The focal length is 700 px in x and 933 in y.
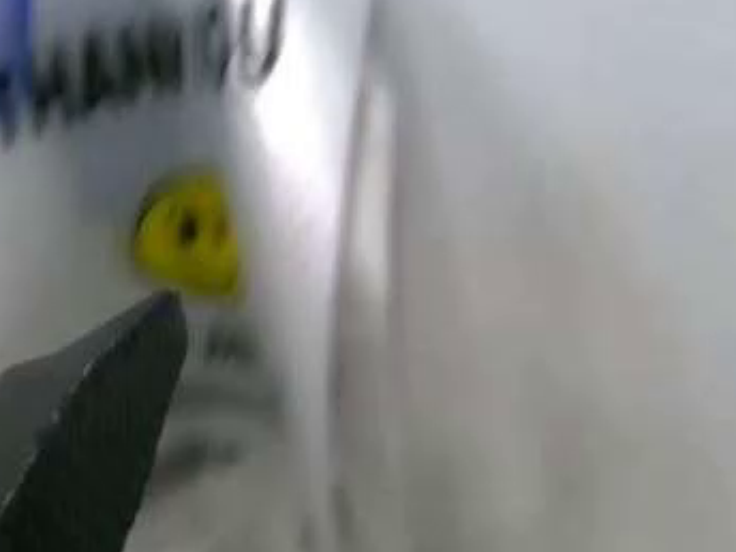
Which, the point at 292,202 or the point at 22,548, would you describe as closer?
the point at 22,548

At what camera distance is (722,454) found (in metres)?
0.377

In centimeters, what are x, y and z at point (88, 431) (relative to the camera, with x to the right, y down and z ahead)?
(-3.5, 1.5, 8.9)

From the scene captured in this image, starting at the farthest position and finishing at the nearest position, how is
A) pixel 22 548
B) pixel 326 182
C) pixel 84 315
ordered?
pixel 84 315
pixel 326 182
pixel 22 548

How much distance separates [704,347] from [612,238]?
6.7 centimetres

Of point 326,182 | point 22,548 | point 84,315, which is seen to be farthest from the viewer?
point 84,315

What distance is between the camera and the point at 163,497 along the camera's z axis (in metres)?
0.471

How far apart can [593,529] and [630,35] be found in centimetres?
21.8

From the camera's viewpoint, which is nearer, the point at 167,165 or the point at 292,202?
the point at 292,202

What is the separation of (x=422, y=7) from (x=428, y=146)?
5.8 centimetres

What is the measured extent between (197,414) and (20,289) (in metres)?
0.123

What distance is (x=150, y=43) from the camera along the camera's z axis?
0.424m

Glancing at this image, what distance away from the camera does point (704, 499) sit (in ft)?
1.267

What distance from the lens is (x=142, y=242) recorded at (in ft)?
1.440

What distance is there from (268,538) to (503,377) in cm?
19.4

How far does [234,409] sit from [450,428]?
14.0 cm

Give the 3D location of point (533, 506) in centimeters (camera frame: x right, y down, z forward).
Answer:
(10.3, 10.7, 42.5)

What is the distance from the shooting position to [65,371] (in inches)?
3.64

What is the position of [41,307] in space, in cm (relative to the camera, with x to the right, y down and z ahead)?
(-18.8, 1.4, 41.0)

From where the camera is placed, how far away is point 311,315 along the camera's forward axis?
0.325 metres

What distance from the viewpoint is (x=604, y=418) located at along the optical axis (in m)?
0.399

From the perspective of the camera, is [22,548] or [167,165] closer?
[22,548]

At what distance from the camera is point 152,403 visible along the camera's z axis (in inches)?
4.24
